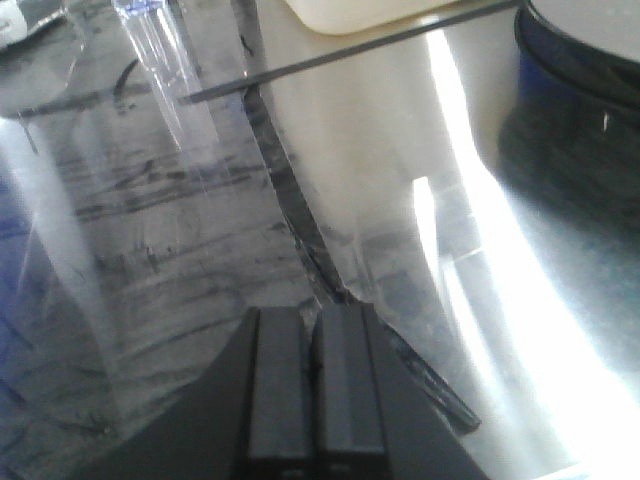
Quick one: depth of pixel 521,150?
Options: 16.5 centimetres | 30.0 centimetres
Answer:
30.0 centimetres
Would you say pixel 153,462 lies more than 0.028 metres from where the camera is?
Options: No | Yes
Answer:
Yes
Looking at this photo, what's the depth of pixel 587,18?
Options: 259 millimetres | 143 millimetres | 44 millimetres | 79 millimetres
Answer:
259 millimetres
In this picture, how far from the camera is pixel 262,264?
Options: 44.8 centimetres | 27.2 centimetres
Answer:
27.2 centimetres
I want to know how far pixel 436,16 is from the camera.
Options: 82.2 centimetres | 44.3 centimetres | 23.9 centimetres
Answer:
44.3 centimetres
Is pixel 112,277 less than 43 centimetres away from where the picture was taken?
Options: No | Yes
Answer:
Yes
